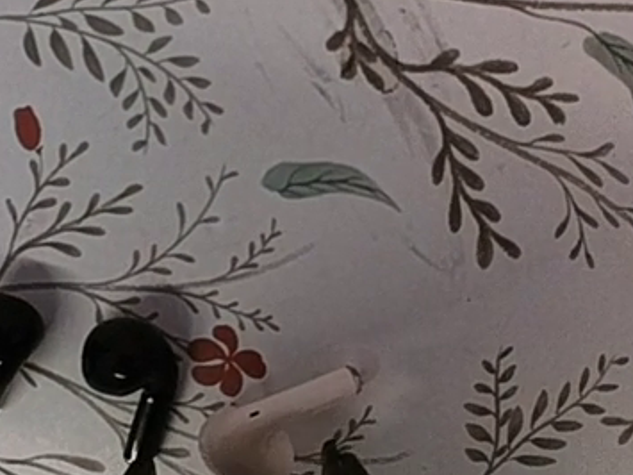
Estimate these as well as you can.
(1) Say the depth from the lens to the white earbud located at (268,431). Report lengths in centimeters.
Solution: 10.9
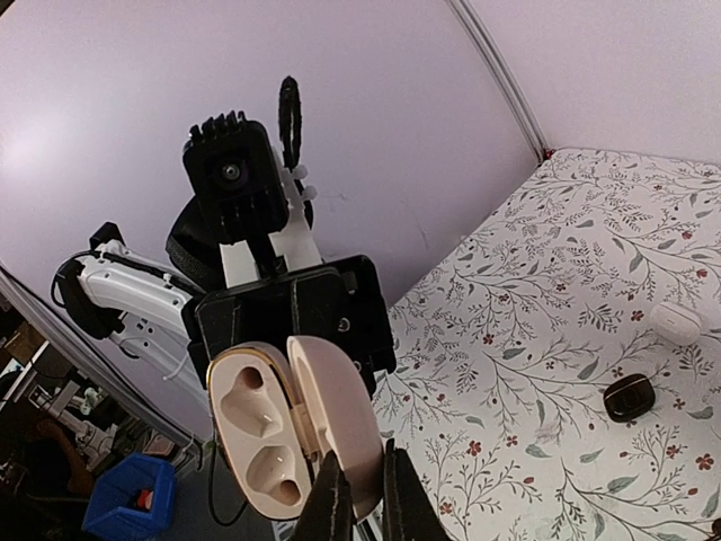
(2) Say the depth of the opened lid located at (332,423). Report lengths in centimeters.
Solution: 8.4
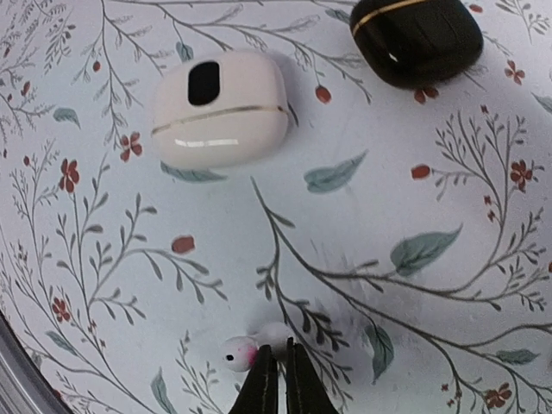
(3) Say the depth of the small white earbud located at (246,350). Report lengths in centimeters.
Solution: 9.4
